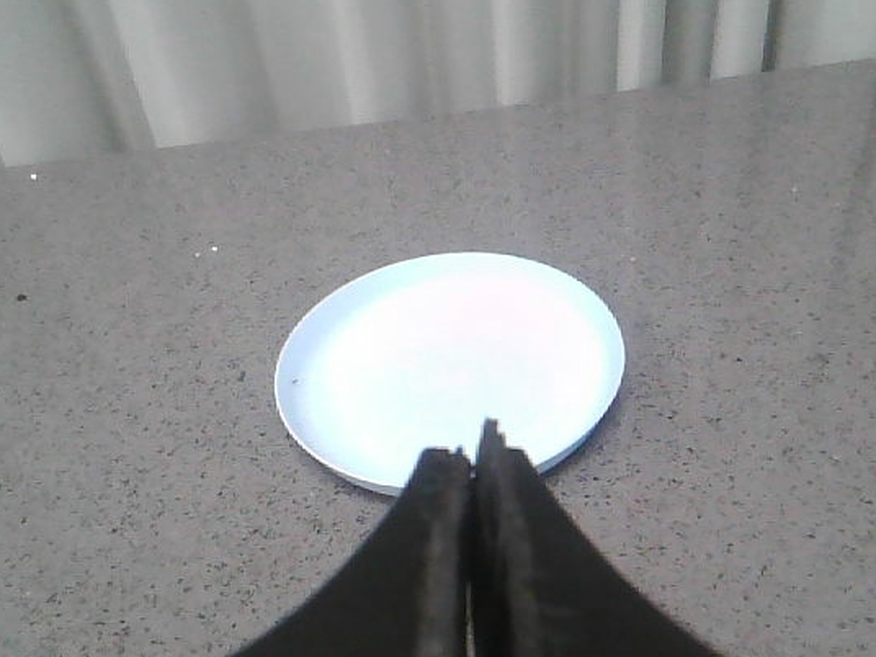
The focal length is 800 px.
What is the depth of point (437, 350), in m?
0.459
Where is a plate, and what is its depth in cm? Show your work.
Location: (437, 344)
Opposite edges: (277, 397), (622, 341)
Size in the image = sqrt((622 - 277)^2 + (397 - 341)^2) = 350 px
Physical size ≈ 18.3 cm
Distance = focal length * physical size / size in the image = 800 * 18.3 / 350 = 41.8 cm
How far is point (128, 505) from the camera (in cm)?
39.0
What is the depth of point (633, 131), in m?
0.655
